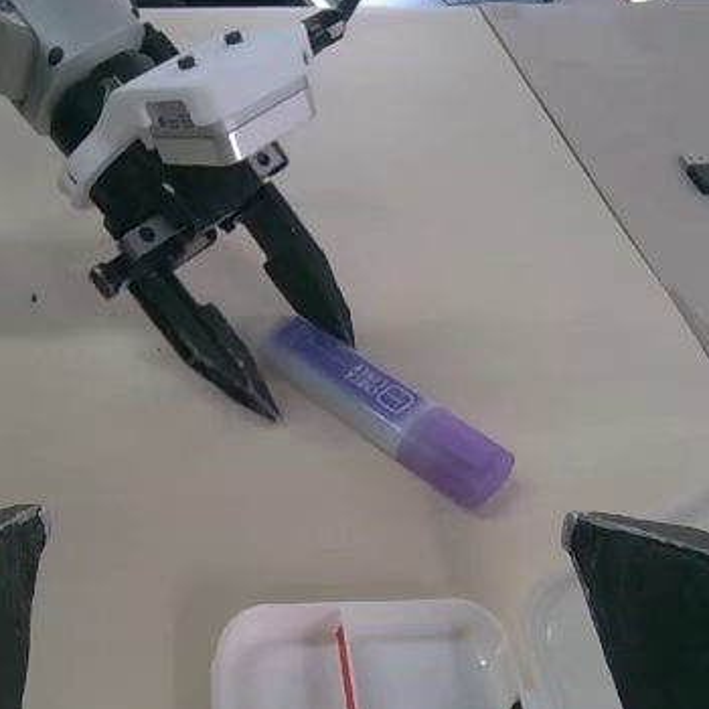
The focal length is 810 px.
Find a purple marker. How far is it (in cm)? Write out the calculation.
Location: (426, 436)
Opposite edges: (272, 334), (497, 487)
Apparent size = √((497 − 272)² + (487 − 334)²) = 272 px
True size ≈ 10.5 cm
Distance from the camera = focal length × true size ÷ apparent size = 810 × 10.5 ÷ 272 = 31.3 cm
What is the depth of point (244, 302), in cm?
35.1
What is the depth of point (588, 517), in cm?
9.7
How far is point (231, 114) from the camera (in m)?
0.233
